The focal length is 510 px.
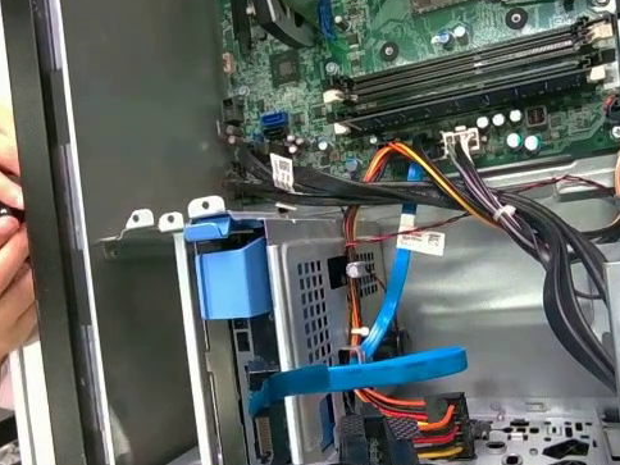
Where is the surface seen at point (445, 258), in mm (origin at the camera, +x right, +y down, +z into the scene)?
(86, 16, 318)

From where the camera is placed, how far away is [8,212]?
1.371ft

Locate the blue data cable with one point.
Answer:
(372, 373)

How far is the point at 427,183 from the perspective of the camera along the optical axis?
263mm

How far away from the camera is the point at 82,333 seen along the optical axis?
21.7 centimetres

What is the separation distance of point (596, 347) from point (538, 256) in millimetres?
63

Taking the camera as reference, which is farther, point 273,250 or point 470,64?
point 470,64

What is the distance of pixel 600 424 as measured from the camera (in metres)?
0.261

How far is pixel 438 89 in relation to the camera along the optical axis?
294 mm

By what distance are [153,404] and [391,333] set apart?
133 mm

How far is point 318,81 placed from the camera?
335 millimetres

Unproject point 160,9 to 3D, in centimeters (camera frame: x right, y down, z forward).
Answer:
(-8.7, -13.0, 30.4)

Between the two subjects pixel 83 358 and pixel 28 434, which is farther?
pixel 28 434

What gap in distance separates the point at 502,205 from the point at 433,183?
0.131ft

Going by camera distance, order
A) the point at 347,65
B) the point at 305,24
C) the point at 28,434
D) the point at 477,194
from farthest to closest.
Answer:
the point at 28,434 → the point at 347,65 → the point at 305,24 → the point at 477,194

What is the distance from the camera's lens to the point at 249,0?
0.354 m

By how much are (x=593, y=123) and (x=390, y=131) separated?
113 mm

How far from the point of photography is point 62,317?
0.705ft

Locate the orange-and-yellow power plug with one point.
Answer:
(418, 415)
